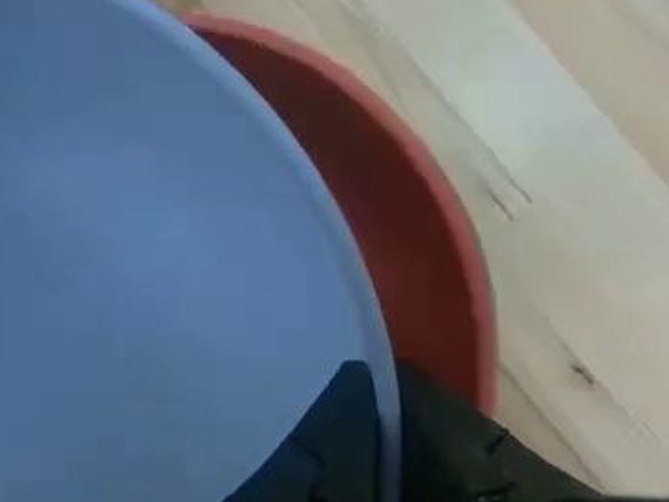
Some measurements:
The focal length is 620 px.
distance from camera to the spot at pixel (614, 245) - 0.258m.
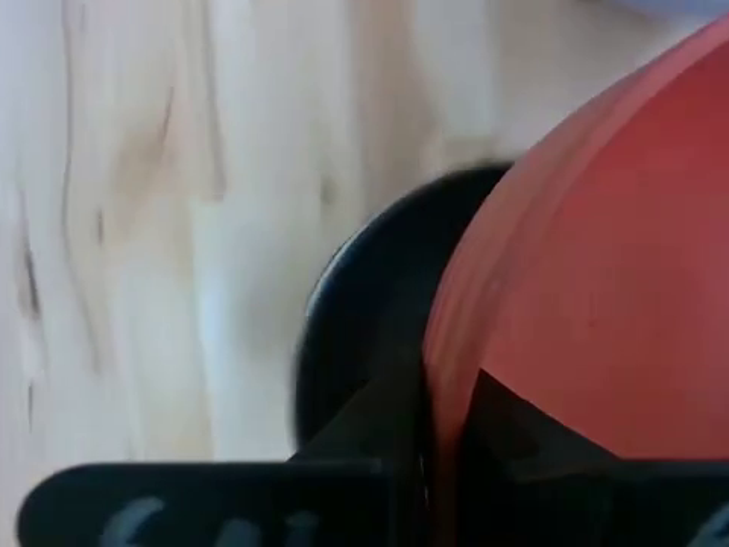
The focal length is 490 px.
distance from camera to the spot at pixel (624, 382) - 0.127m.
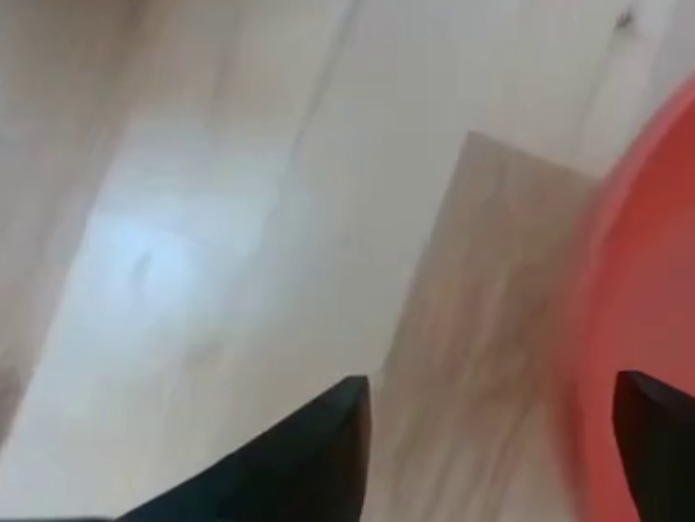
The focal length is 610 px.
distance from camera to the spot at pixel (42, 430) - 0.169m.
